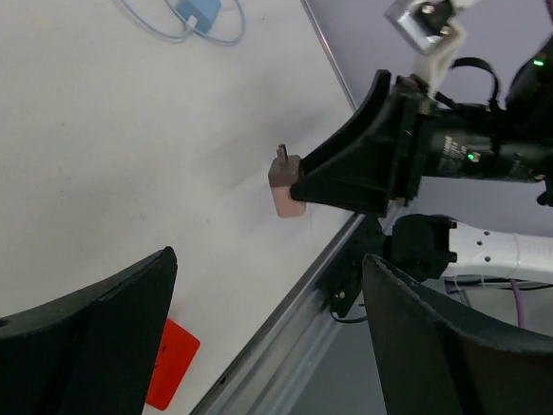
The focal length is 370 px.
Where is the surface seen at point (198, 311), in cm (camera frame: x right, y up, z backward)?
(-8.0, -10.6, -37.9)

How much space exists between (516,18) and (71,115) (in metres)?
0.63

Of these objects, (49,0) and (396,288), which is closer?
(396,288)

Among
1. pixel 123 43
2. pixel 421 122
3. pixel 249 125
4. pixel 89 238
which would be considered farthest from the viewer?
pixel 249 125

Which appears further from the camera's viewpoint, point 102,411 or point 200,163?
point 200,163

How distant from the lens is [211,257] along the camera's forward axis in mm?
404

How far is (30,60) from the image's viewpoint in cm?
31.9

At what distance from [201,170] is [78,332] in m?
0.35

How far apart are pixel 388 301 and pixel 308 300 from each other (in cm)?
39.8

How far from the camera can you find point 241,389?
0.39 meters

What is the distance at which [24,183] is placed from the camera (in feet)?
0.97

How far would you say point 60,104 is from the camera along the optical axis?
32.8 cm

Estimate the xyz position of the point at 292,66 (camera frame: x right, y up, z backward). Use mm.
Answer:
(25, 221, -584)

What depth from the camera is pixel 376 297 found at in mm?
125

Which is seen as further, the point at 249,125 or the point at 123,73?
the point at 249,125

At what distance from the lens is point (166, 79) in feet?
1.35

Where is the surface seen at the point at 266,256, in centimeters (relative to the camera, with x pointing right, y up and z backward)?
(-1.2, -6.1, -46.2)

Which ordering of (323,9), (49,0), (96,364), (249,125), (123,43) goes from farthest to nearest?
(323,9), (249,125), (123,43), (49,0), (96,364)

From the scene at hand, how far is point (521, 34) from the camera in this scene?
56.5 centimetres

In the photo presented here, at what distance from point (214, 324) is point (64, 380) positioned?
0.33m

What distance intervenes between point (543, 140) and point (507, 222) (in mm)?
527

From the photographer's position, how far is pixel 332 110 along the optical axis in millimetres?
638

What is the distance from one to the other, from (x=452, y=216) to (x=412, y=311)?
0.77 m
